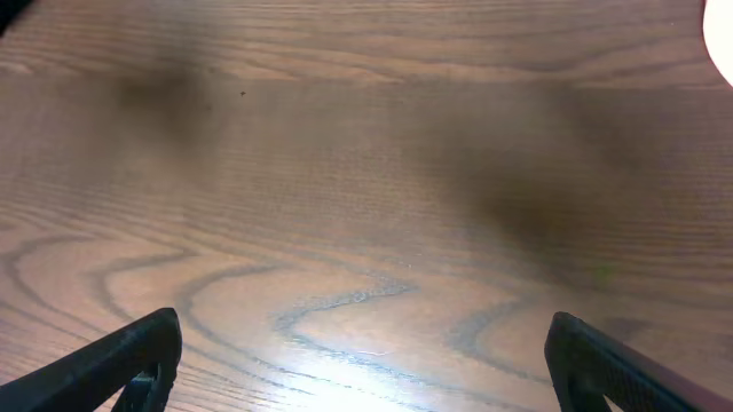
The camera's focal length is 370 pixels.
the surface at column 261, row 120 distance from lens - 0.357 metres.
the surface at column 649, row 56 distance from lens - 0.297 metres.
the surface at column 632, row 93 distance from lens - 0.293 metres.
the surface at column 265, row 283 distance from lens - 0.312 metres.
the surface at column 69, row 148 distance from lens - 0.398 metres.
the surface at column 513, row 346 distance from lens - 0.262 metres.
